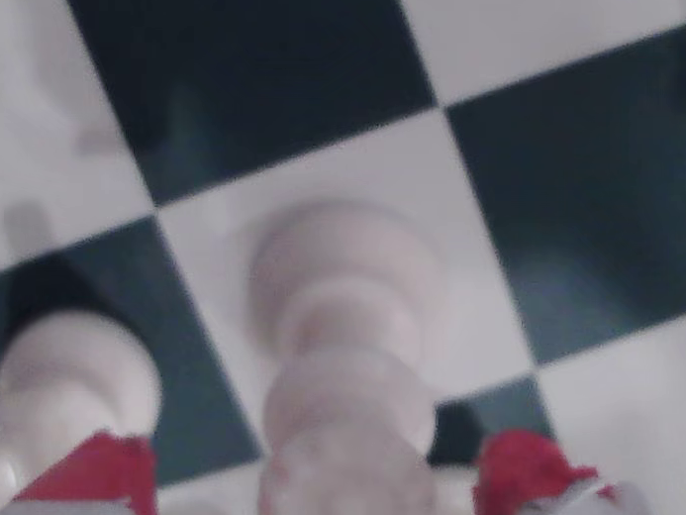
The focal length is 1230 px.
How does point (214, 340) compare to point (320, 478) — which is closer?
point (320, 478)

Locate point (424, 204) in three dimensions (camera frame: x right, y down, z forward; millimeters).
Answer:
(10, -7, 152)

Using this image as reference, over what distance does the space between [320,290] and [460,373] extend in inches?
1.15

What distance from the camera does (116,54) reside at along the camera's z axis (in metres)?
0.15

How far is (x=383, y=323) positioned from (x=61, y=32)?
0.173 feet

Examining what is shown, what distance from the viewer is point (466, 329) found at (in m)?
0.16

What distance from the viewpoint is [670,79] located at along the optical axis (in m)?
0.15

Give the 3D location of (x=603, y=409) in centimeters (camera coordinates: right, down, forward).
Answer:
(3.5, 2.1, 16.1)

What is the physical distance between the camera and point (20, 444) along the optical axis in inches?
5.06

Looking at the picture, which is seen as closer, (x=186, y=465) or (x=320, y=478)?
(x=320, y=478)

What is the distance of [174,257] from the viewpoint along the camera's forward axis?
0.508 feet

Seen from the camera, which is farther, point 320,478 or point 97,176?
point 97,176

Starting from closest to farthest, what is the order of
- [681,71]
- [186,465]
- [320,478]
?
[320,478], [681,71], [186,465]

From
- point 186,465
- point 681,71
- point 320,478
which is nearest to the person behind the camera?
point 320,478

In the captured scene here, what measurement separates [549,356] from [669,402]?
19 millimetres

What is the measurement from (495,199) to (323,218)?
0.070 feet

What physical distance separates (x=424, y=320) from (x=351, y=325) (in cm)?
1.3

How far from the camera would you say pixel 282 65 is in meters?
0.15

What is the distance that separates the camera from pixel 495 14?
5.64 inches

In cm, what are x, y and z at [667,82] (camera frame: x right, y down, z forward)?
(4.0, -2.1, 14.6)

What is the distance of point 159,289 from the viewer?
15.7 centimetres

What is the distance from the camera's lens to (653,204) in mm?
151

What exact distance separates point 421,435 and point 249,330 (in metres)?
0.04
